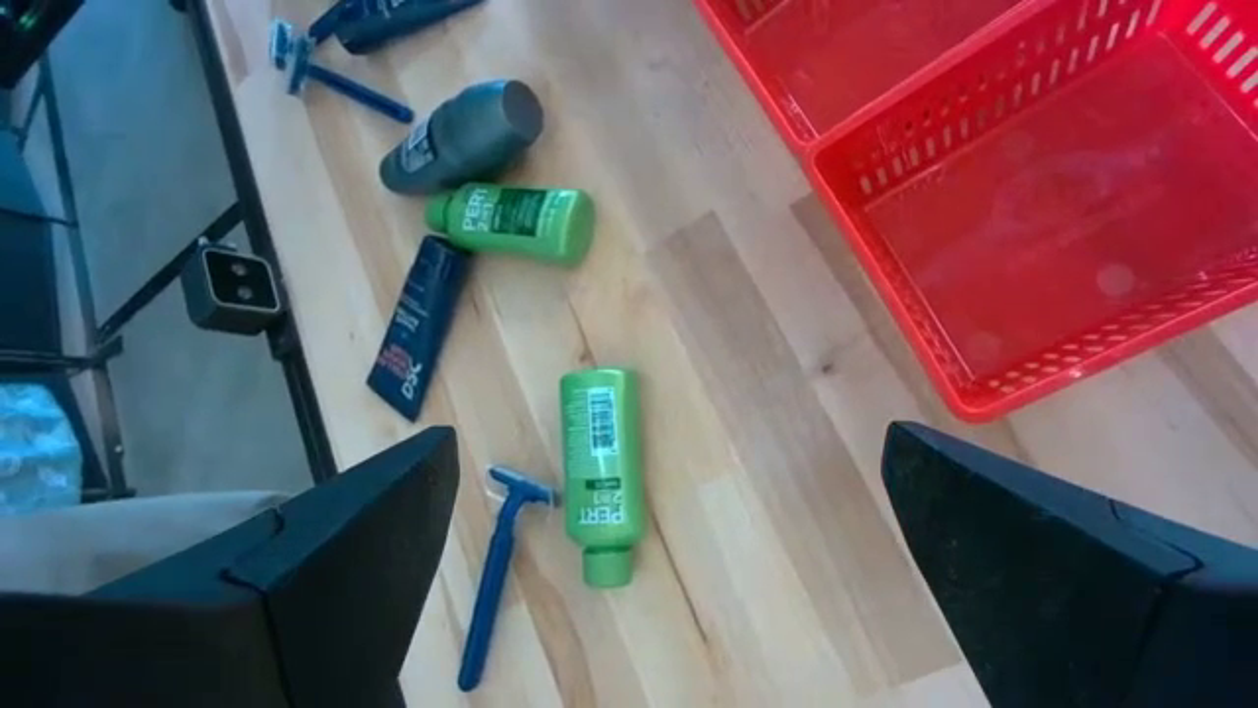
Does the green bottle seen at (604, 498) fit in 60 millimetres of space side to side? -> Yes
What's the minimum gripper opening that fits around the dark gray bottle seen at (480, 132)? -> 45 millimetres
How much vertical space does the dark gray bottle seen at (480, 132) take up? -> 41 millimetres
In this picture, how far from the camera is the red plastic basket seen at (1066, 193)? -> 246 millimetres
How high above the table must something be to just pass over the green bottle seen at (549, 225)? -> 27 millimetres
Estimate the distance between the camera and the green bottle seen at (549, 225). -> 316 millimetres
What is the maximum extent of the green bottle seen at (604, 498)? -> 97 millimetres
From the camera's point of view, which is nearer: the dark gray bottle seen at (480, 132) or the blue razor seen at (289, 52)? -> The dark gray bottle
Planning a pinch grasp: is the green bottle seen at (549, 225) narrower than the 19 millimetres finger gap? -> No
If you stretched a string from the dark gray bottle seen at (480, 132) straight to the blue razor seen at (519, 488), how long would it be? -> 183 millimetres
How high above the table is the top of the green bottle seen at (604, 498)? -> 27 millimetres
